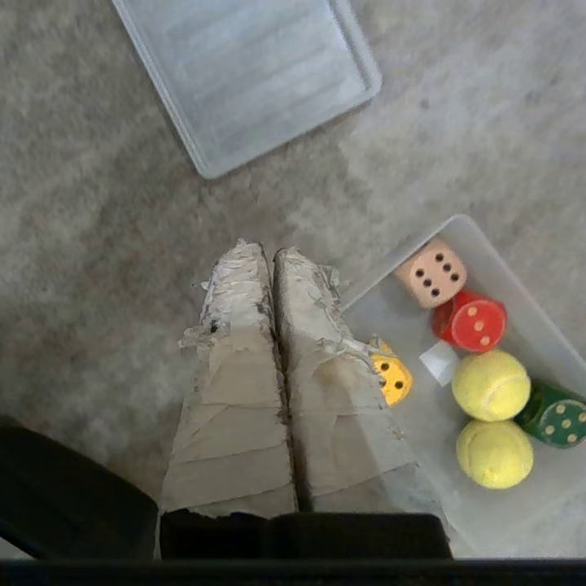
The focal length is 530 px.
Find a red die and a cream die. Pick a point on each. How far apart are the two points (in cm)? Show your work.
Red die: at (471, 322), depth: about 45.2 cm
Cream die: at (431, 273), depth: about 44.6 cm
Difference across the image: about 5.6 cm
Depth difference = 45.2 - 44.6 = 0.6 cm
Total distance = sqrt(difference across the image^2 + depth difference^2) = sqrt(5.6^2 + 0.6^2) = 5.6 cm
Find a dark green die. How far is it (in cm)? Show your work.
Pixel: (557, 414)
Edges: (544, 443), (569, 390)
Size in the image = sqrt((569 - 544)^2 + (443 - 390)^2) = 59 px
Actual size: about 5.2 cm
Distance from the camera = focal length * actual size / size in the image = 530 * 5.2 / 59 = 46.7 cm
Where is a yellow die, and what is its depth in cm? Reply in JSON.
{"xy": [394, 378], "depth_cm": 46.4}
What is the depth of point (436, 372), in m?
0.51
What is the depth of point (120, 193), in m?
0.50
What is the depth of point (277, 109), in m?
0.48
